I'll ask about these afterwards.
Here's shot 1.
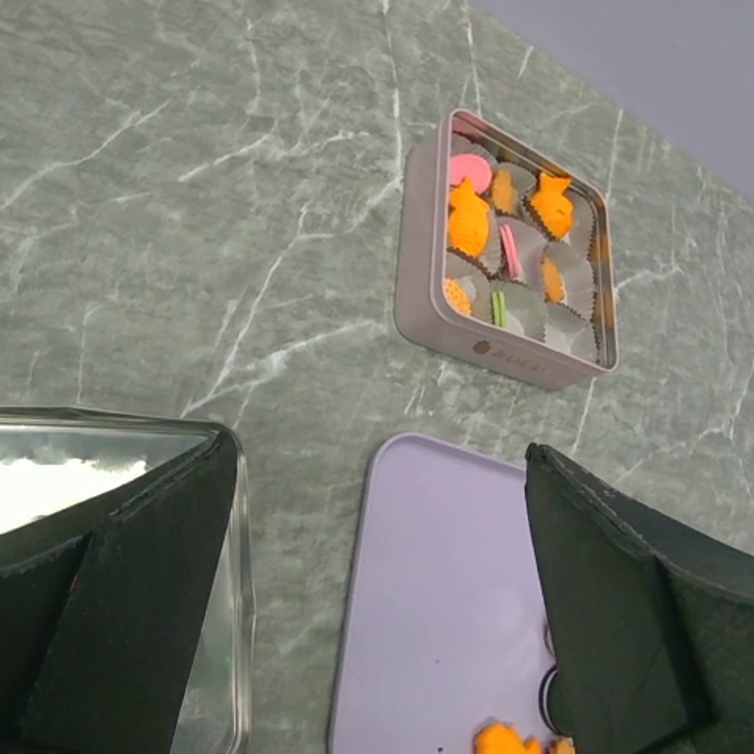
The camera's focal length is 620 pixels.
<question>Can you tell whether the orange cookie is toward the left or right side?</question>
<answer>right</answer>
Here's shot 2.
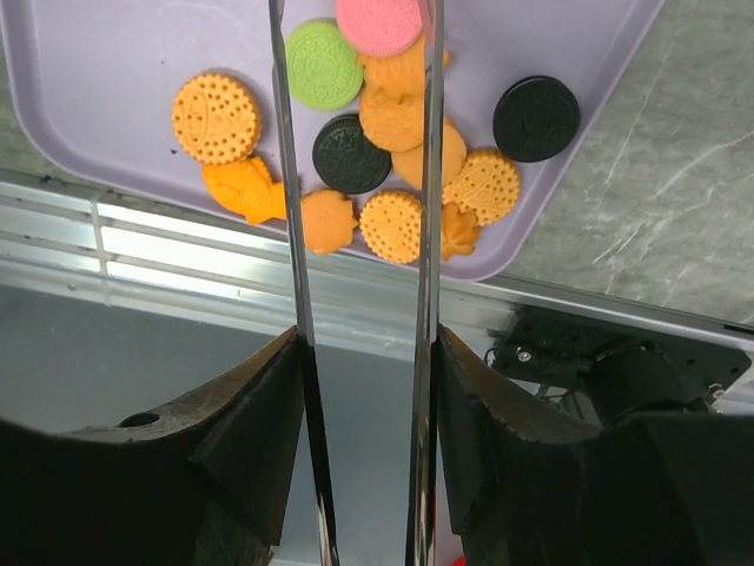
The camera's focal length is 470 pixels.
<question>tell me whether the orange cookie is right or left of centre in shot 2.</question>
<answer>left</answer>
